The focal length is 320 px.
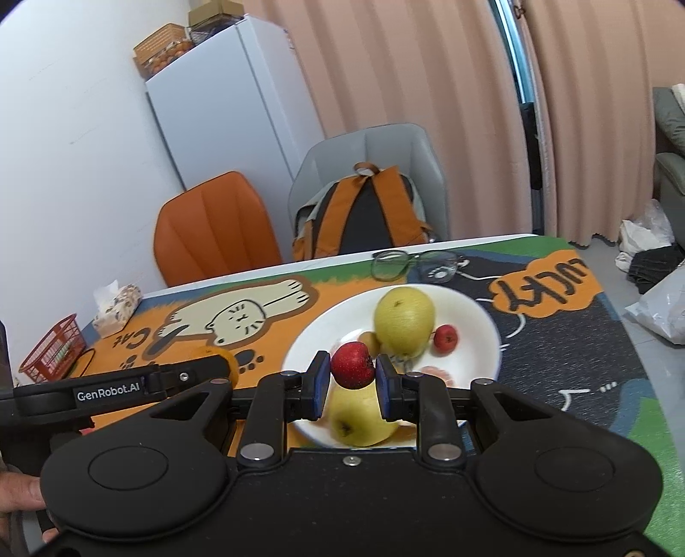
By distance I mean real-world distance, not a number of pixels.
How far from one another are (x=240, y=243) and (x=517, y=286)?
39.37 inches

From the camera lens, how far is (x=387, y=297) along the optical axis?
312mm

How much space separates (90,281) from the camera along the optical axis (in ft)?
2.50

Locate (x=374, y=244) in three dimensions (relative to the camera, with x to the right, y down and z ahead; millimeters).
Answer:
(51, -87, 721)

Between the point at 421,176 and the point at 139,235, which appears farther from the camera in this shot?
the point at 139,235

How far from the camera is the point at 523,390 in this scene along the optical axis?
0.799 ft

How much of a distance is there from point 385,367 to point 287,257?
45.56 inches

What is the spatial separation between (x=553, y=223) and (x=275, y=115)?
142.4 centimetres

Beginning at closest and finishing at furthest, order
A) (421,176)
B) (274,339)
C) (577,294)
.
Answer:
1. (577,294)
2. (274,339)
3. (421,176)

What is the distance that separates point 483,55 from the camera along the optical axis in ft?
3.53

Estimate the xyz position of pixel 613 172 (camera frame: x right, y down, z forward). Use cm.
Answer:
(137.2, -57.8, 117.4)

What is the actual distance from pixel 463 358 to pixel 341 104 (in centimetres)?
142.3

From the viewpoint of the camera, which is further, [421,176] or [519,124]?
[519,124]

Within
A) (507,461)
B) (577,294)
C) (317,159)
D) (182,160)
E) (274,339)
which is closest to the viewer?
(507,461)

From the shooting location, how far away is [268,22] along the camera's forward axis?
0.93m

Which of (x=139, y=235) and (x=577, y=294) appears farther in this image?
(x=139, y=235)

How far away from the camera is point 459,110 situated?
4.092ft

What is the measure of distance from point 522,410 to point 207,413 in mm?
84

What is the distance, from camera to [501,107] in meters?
1.19

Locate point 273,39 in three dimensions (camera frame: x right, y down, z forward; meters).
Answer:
(-0.311, -0.968, 0.969)

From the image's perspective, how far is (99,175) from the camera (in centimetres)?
79.9

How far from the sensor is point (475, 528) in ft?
0.12

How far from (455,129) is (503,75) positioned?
0.37 metres
